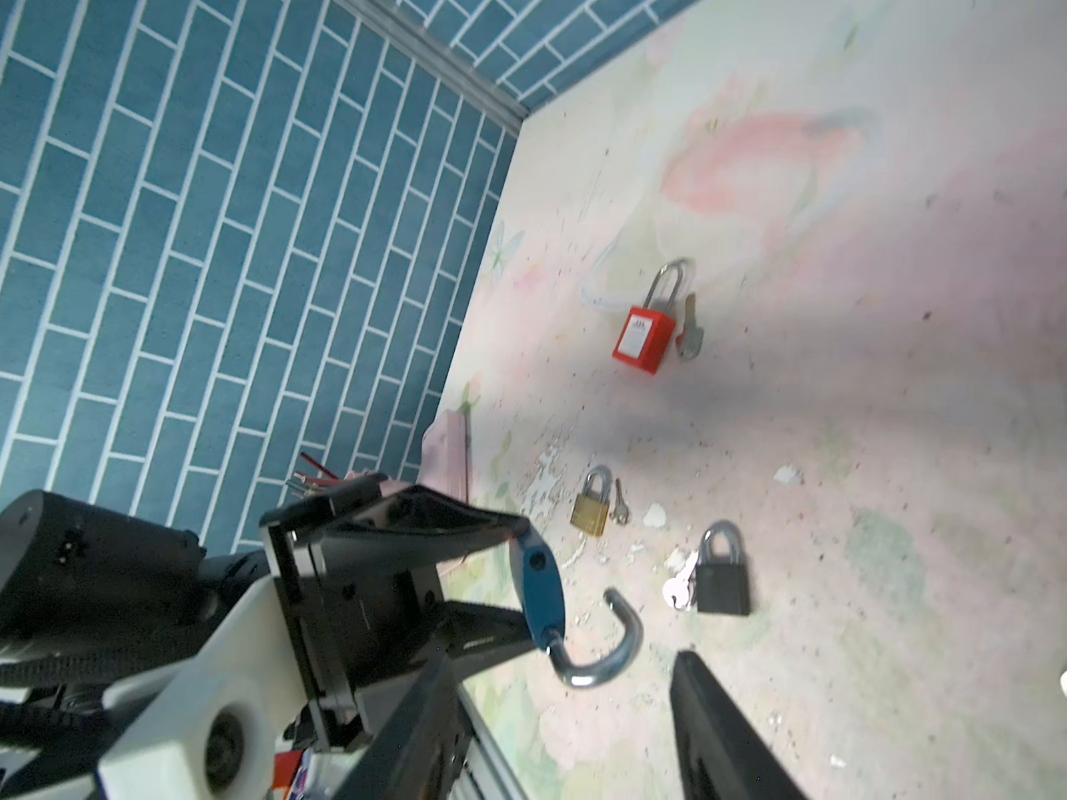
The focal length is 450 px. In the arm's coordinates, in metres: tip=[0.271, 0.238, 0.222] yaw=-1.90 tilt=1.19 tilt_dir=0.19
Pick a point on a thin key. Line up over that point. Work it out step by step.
Thin key: at (619, 505)
Where the gripper would land: (899, 665)
Gap right in the image ≈ -0.165 m
Gap up in the image ≈ 0.109 m
Image right, in the arm's axes = (cos(yaw), sin(yaw)) = (cos(-1.90), sin(-1.90)) = (-0.323, -0.946)
Image up, in the arm's axes = (-sin(yaw), cos(yaw)) = (0.946, -0.323)
Move = gap right * image right + gap up * image up = -0.165 * (-0.323, -0.946) + 0.109 * (0.946, -0.323) = (0.156, 0.121) m
New position = tip + move = (0.271, 0.238) + (0.156, 0.121) = (0.427, 0.359) m
Length of the move = sqrt(0.156^2 + 0.121^2) = 0.197 m
Lined up to begin with (within 0.02 m)? 0.197 >= 0.02, so no
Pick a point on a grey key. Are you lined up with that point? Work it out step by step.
Grey key: at (690, 332)
Where the gripper would land: (899, 665)
Gap right in the image ≈ -0.072 m
Gap up in the image ≈ 0.218 m
Image right, in the arm's axes = (cos(yaw), sin(yaw)) = (cos(-1.90), sin(-1.90)) = (-0.323, -0.946)
Image up, in the arm's axes = (-sin(yaw), cos(yaw)) = (0.946, -0.323)
Move = gap right * image right + gap up * image up = -0.072 * (-0.323, -0.946) + 0.218 * (0.946, -0.323) = (0.229, -0.002) m
New position = tip + move = (0.271, 0.238) + (0.229, -0.002) = (0.500, 0.236) m
Length of the move = sqrt(0.229^2 + (-0.002)^2) = 0.229 m
Lined up (within 0.02 m)? 0.229 >= 0.02, so no
